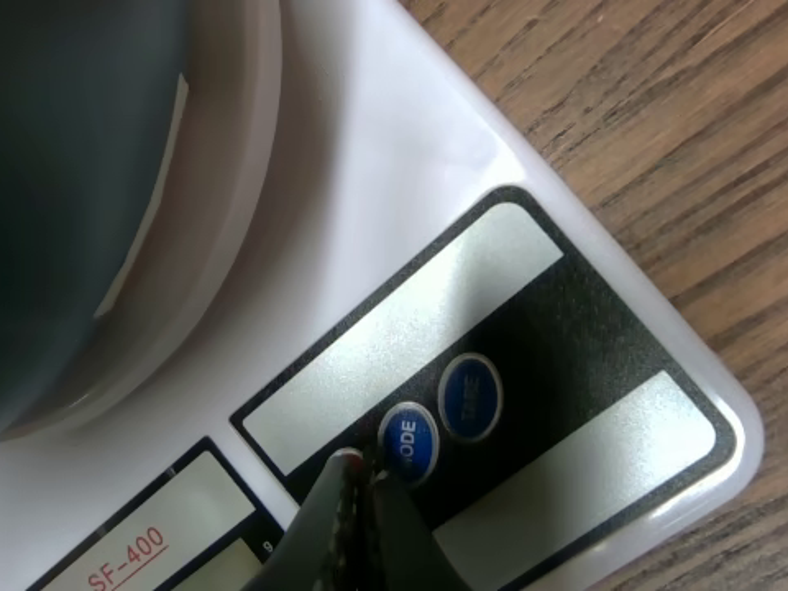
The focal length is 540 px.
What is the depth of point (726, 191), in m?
0.097
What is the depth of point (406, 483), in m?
0.095
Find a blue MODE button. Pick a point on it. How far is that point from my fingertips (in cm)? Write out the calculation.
Where the fingertips would meet: pixel (362, 485), depth ≈ 9.5 cm
Blue MODE button: pixel (404, 442), depth ≈ 9.5 cm
Ahead = object depth - fingertip depth = 9.5 - 9.5 = 0.0 cm
Right of the fingertips ≈ 0.7 cm
Down from the fingertips ≈ -0.8 cm
Total distance = sqrt(ahead^2 + right^2 + down^2) = sqrt(0.0^2 + 0.7^2 + (-0.8)^2) = 1.1 cm
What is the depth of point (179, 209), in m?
0.083
